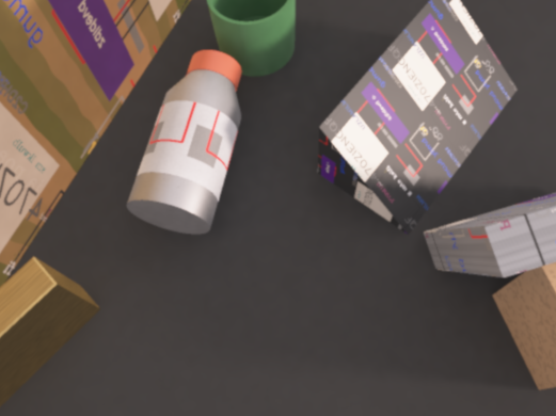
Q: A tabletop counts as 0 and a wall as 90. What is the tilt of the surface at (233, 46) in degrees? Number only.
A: 89
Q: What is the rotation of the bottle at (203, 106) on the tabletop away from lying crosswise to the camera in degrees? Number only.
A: 78
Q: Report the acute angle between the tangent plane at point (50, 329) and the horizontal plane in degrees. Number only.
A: 90
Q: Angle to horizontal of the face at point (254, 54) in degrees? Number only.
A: 89
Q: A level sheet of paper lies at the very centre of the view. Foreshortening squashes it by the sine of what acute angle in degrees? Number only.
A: 68
